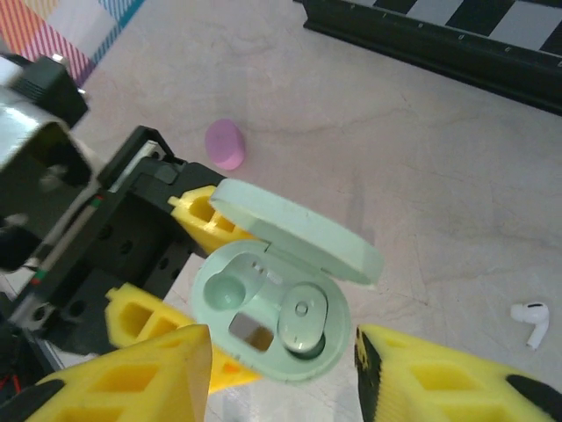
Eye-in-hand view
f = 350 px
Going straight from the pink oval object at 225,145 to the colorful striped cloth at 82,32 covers 44.3 cm.
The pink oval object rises 2.5 cm from the table.
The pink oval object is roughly 4.4 cm across.
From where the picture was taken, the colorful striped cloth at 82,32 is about 61.0 cm away.
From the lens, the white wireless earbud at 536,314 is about 23.8 cm away.
